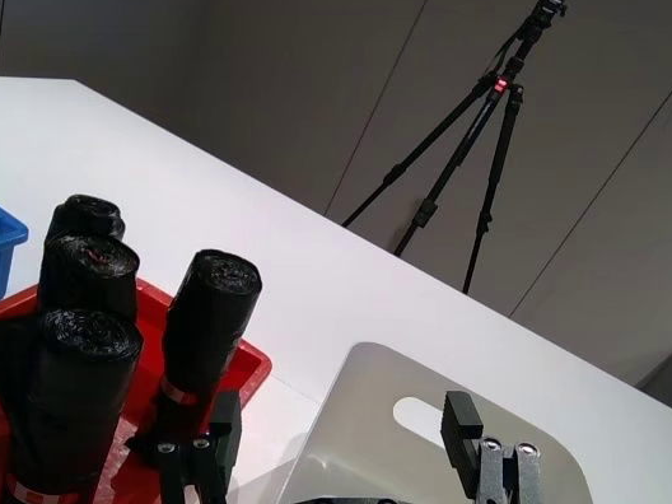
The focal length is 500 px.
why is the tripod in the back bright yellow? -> it's not yellow, it's black
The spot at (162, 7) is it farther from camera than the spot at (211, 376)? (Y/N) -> Y.
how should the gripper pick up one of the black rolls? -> grip it gently around its sides and lift it straight up so the thin plastic doesn't tear or unroll.
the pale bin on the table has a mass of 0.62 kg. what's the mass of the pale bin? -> 0.62 kg
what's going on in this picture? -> a gripper is over a white table with a red bin of black plastic rolls and a pale empty-looking bin, and a tripod stands in the background.
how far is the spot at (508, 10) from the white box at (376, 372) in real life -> 2.49 meters.
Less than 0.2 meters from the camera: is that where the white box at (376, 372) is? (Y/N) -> N.
